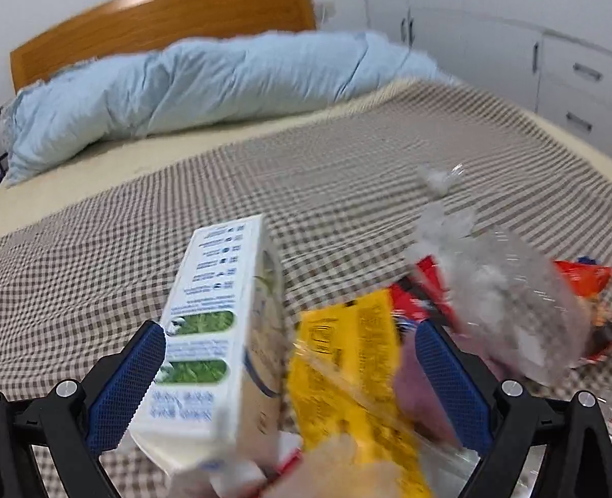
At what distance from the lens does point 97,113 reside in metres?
0.66

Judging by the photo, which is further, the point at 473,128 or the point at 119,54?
the point at 119,54

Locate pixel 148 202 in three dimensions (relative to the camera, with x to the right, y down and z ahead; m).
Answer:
(-0.260, -0.076, 0.465)

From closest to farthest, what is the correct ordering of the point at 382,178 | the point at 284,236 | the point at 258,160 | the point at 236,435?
the point at 236,435, the point at 284,236, the point at 382,178, the point at 258,160

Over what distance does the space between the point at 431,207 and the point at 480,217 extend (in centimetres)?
6.6

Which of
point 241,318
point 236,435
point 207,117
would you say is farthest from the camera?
point 207,117

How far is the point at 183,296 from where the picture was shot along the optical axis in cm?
21.6

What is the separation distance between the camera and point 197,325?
0.19m

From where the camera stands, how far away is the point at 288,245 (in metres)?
0.35

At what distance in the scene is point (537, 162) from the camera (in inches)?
17.14

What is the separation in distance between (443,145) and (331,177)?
0.23 m

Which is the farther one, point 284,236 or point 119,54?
point 119,54

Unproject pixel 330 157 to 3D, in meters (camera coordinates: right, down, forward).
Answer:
(0.041, -0.151, 0.501)

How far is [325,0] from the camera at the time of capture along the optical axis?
1.48 metres

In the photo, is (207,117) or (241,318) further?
(207,117)

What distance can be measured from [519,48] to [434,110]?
0.80m

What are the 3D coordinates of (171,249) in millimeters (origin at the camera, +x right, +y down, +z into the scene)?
(-169, 1, 369)

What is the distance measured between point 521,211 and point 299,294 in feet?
1.02

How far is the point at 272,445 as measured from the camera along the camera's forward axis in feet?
0.55

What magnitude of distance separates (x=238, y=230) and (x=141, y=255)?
189 mm

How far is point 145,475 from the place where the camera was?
0.16m

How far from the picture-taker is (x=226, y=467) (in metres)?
0.13

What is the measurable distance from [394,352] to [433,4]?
1712mm
